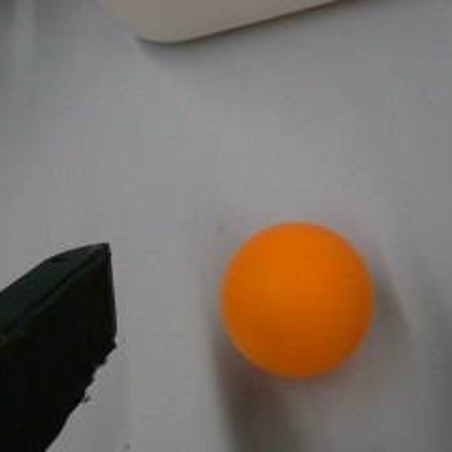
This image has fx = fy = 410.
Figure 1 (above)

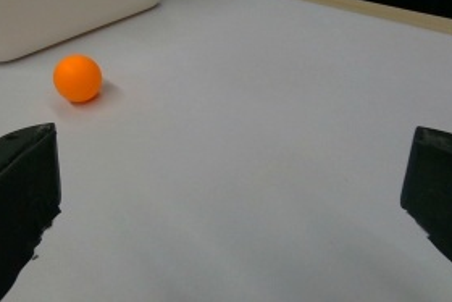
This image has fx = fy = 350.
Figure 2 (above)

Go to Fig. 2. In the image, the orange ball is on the left.
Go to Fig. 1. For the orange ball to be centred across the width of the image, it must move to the left.
